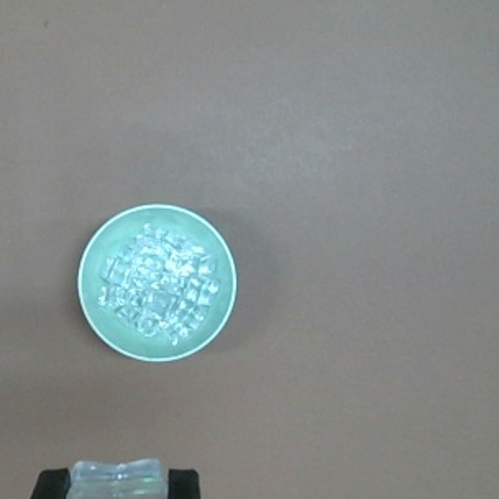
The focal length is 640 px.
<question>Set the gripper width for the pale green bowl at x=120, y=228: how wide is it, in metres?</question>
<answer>0.135 metres</answer>
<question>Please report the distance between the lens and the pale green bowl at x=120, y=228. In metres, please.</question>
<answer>0.554 metres</answer>
